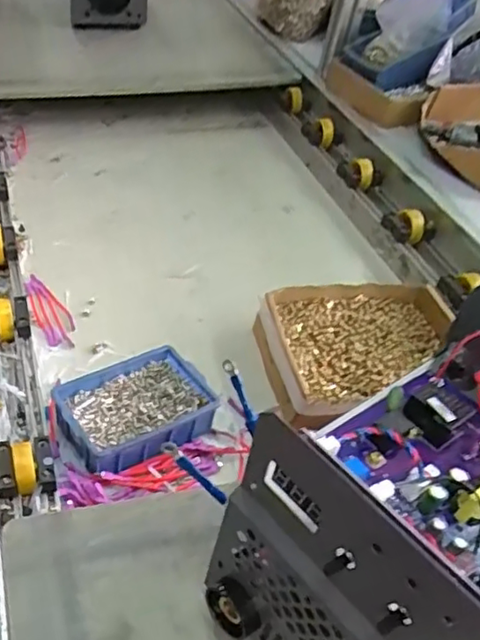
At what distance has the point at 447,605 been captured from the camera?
265 millimetres

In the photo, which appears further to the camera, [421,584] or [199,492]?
[199,492]

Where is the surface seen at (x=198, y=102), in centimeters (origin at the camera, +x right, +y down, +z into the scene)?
(-8.5, -37.9, 118.6)

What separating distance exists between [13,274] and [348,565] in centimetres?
59.9

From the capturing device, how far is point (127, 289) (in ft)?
2.650

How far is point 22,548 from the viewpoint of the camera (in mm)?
427

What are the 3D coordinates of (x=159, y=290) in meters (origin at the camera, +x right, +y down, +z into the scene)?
(-0.108, -0.035, 0.817)

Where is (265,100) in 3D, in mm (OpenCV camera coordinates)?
(33, -381, 1208)

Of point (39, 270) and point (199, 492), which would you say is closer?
point (199, 492)

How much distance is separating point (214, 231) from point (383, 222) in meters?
0.229

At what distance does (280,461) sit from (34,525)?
0.749 feet

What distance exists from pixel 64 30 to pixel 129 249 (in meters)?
0.624

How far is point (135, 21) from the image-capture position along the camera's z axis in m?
1.317

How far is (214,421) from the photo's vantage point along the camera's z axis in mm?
668

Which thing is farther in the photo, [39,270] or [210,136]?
[210,136]

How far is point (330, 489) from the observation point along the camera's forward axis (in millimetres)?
306

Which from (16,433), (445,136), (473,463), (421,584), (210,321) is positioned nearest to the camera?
(421,584)

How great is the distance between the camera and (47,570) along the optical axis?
1.364 feet

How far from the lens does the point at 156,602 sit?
0.411m

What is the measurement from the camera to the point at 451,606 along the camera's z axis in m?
0.264

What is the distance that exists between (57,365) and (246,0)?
117.2 centimetres

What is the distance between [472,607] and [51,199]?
0.841 m

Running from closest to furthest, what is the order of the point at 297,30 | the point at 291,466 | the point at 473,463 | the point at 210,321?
the point at 291,466, the point at 473,463, the point at 210,321, the point at 297,30
